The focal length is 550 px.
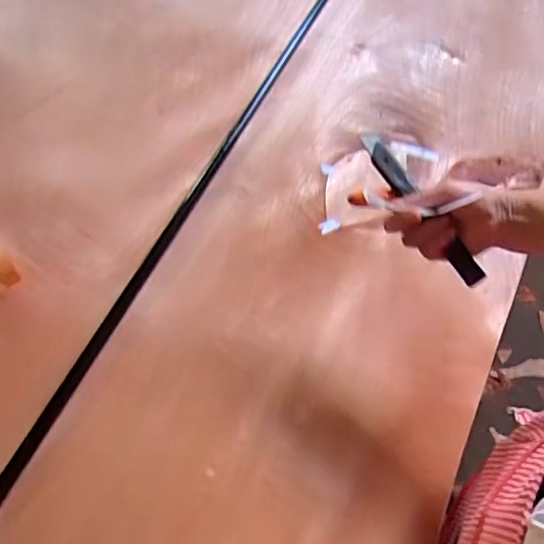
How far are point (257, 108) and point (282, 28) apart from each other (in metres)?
0.248

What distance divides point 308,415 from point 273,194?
0.287m

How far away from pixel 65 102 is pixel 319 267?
0.476m

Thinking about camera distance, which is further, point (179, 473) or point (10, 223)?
point (10, 223)

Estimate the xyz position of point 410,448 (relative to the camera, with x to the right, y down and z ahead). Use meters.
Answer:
(0.141, 0.180, 0.563)

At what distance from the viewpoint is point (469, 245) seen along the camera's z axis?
0.509m

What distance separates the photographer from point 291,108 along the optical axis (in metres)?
0.760

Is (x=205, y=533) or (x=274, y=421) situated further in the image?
(x=274, y=421)

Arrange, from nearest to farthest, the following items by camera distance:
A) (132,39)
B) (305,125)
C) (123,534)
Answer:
(123,534) < (305,125) < (132,39)

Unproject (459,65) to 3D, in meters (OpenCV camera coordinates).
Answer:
(0.276, -0.304, 0.814)

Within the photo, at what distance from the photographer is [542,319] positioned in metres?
1.379

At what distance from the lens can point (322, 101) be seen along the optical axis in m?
0.766

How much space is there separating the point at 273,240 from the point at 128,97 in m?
0.321

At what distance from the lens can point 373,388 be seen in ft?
1.954

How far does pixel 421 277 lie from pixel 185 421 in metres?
0.314

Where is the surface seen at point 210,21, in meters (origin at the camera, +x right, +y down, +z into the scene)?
(-0.120, -0.489, 1.076)

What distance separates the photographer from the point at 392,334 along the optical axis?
2.057 feet

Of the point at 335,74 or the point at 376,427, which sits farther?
the point at 335,74

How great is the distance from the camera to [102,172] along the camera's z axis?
73.9 centimetres

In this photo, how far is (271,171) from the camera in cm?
72.8

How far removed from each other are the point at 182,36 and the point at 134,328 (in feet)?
1.688

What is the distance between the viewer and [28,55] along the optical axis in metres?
0.864

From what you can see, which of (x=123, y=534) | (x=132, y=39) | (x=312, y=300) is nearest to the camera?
(x=123, y=534)
